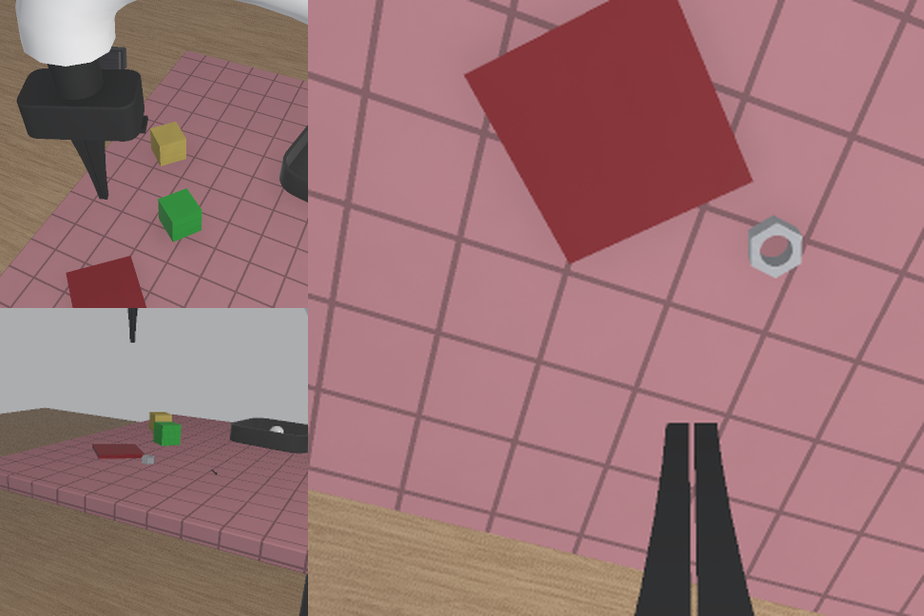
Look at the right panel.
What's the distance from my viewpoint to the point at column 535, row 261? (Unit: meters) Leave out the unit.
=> 0.385
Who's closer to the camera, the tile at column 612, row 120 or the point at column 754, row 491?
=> tile at column 612, row 120
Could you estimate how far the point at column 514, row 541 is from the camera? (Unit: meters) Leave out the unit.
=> 1.569
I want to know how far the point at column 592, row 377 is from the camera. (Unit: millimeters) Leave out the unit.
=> 413
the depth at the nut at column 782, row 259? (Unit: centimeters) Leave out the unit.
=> 37.0
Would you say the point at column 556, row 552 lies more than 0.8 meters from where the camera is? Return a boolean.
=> true
